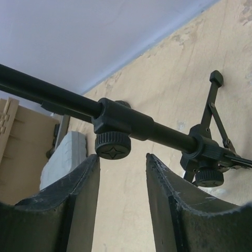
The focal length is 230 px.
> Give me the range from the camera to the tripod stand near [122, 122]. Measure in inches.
5.6 in.
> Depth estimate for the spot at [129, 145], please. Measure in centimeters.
13.7 cm.
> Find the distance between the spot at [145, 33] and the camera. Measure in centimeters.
45.5 cm.
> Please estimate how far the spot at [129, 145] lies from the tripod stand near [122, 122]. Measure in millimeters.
15 mm.
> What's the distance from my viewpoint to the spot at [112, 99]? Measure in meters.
0.514 m.
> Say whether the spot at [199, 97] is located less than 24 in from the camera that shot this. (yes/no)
Yes.
